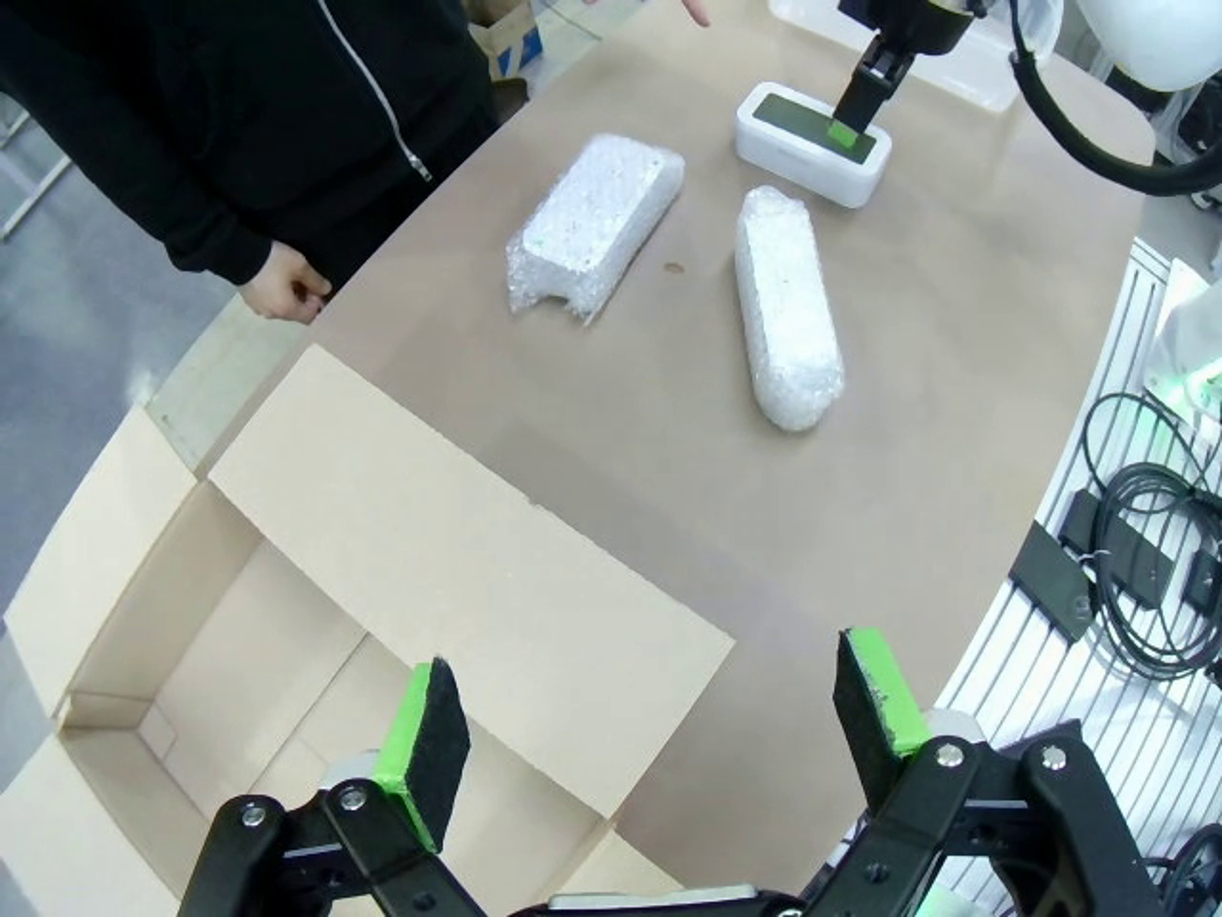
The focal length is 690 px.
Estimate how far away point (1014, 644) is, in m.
0.577
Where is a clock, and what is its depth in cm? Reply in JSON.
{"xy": [816, 144], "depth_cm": 53.3}
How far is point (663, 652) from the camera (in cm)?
36.5
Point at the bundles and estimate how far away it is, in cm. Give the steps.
Position in the image: (596, 224)
Endpoints: (545, 200), (633, 258)
Span in the image = √((633 - 545)² + (258 - 200)²) = 105 px
Physical span ≈ 8.5 cm
Depth = focal length × physical span / span in the image = 690 × 8.5 / 105 = 55.9 cm
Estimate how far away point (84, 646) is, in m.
0.390
